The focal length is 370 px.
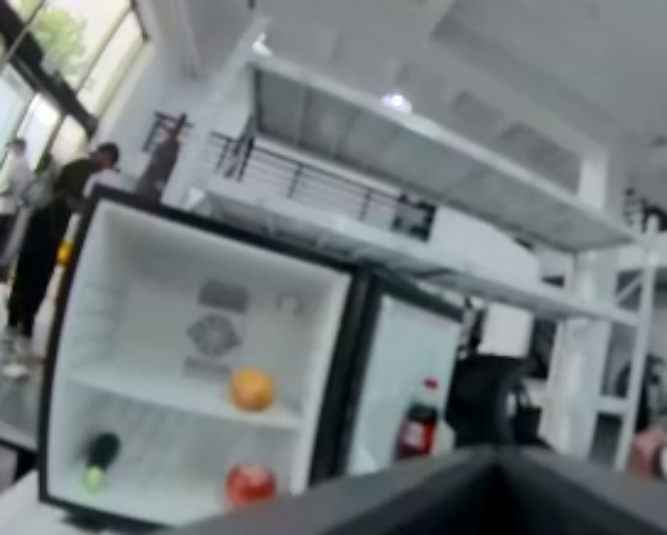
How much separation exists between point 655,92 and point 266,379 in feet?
8.199

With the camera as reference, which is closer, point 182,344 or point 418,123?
point 182,344

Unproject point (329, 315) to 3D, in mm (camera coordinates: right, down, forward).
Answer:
(-7, 73, 587)

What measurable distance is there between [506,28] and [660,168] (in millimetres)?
1499

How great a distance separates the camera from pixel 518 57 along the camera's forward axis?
1.846 metres

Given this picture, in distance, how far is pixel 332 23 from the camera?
1.884 meters

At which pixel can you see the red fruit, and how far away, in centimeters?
[246,484], 55.9 centimeters

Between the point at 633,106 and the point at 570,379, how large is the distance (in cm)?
182.8

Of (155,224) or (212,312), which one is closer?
(155,224)

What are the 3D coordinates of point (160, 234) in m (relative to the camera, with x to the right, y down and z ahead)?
(-0.263, -0.048, 0.588)

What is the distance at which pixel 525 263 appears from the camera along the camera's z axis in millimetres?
4138

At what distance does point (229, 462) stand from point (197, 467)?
6.1cm

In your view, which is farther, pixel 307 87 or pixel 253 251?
pixel 307 87

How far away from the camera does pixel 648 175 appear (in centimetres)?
204.0

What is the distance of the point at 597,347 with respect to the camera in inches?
65.49

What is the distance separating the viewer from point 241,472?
0.574 meters

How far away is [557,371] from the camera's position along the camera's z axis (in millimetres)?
1769

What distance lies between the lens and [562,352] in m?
1.782
